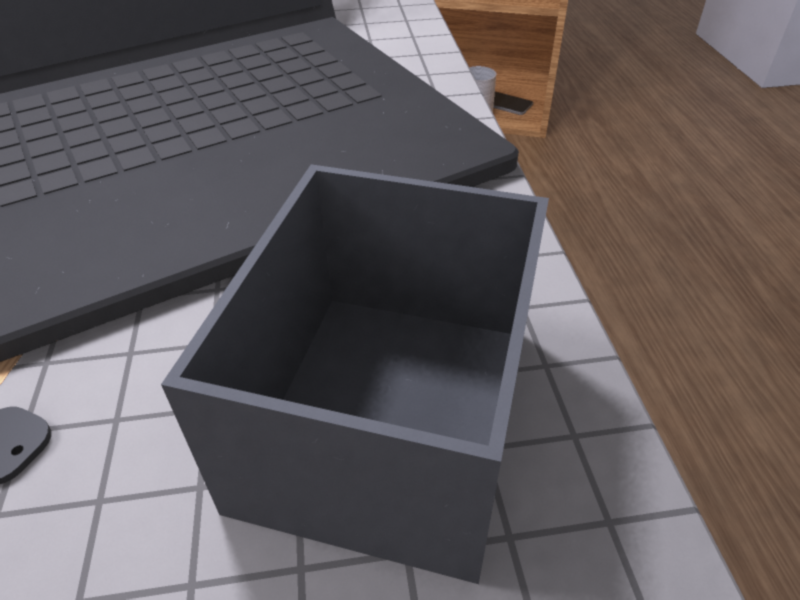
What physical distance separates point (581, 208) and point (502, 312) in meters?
1.219

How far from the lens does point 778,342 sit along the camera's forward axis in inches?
43.36

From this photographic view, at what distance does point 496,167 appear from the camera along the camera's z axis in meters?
0.322

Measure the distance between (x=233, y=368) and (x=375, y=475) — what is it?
0.182ft

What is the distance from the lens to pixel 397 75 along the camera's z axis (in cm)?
39.1

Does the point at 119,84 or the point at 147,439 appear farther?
the point at 119,84

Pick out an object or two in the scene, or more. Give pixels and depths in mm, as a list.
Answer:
- bin (372, 345): 245 mm

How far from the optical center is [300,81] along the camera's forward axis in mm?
385

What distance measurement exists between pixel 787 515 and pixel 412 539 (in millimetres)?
910

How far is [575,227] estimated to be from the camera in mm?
1340

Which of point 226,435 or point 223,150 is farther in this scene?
point 223,150

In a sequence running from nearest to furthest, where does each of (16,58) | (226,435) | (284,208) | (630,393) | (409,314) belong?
1. (226,435)
2. (284,208)
3. (630,393)
4. (409,314)
5. (16,58)

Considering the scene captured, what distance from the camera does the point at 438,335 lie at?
0.248 metres

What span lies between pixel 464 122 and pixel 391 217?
0.483 feet

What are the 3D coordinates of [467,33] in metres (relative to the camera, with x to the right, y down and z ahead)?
(0.186, -0.735, 1.745)

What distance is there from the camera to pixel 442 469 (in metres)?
0.145

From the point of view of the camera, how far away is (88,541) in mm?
193

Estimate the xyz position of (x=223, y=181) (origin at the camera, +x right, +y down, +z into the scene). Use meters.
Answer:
(-0.087, -0.058, 0.310)
